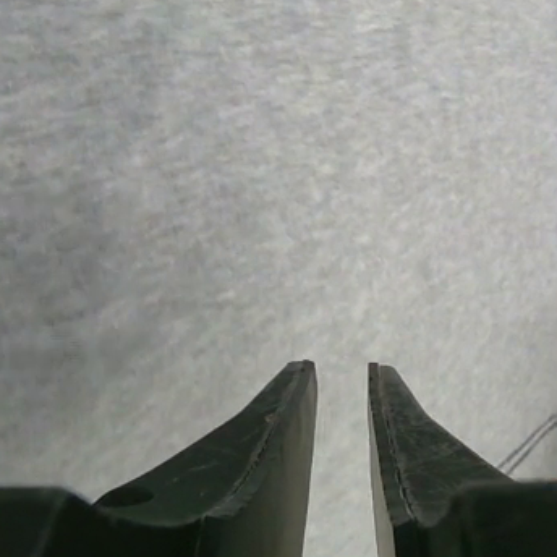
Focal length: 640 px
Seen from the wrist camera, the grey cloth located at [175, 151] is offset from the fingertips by 5 cm to the left.
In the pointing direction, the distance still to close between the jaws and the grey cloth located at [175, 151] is 6 cm.
